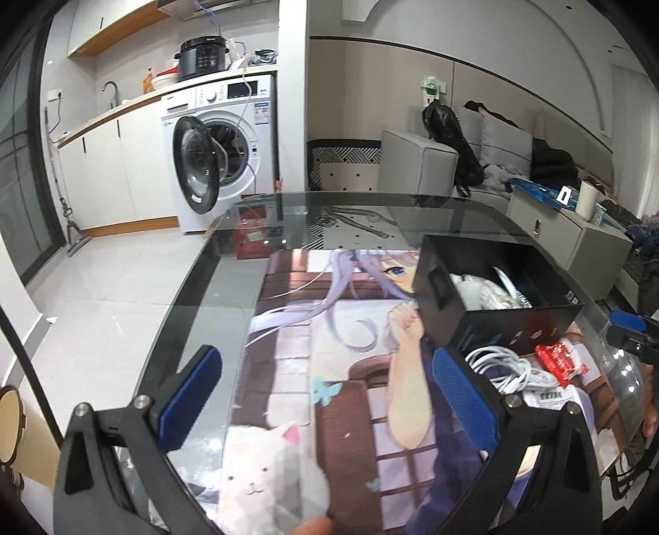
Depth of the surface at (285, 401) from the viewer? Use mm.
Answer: 183 millimeters
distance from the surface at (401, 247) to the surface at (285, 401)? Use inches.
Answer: 11.5 inches
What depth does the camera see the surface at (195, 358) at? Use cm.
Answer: 9.0 centimeters
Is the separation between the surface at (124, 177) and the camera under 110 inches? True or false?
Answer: true
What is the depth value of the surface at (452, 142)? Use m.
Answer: 0.943 meters
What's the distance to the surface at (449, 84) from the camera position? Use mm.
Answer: 1287 millimeters
